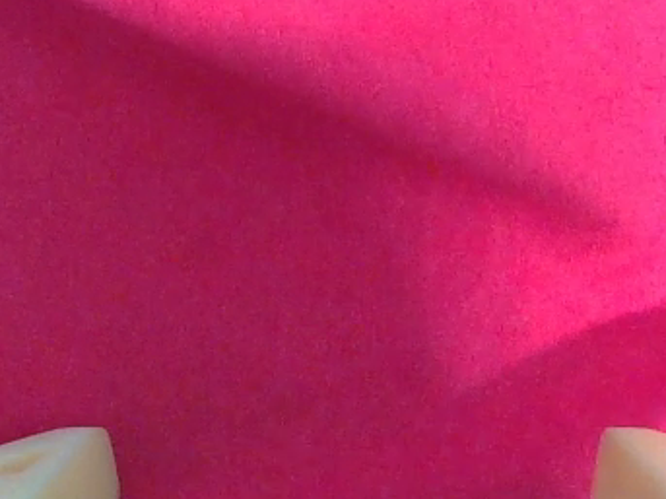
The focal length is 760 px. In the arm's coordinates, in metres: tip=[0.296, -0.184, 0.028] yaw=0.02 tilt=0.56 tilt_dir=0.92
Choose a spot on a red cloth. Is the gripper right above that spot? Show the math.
Red cloth: at (354, 115)
Where the gripper would land: (321, 439)
Gap right in the image ≈ 0.005 m
Gap up in the image ≈ 0.044 m
Image right, in the arm's axes = (cos(yaw), sin(yaw)) = (cos(0.02), sin(0.02)) = (1.000, 0.020)
Image up, in the arm's axes = (-sin(yaw), cos(yaw)) = (-0.020, 1.000)
Move = gap right * image right + gap up * image up = 0.005 * (1.000, 0.020) + 0.044 * (-0.020, 1.000) = (0.004, 0.044) m
Goal = tip + move = (0.296, -0.184) + (0.004, 0.044) = (0.300, -0.140) m
Distance to move = sqrt(0.004^2 + 0.044^2) = 0.044 m
Lined up (within 0.02 m)? 0.044 >= 0.02, so no
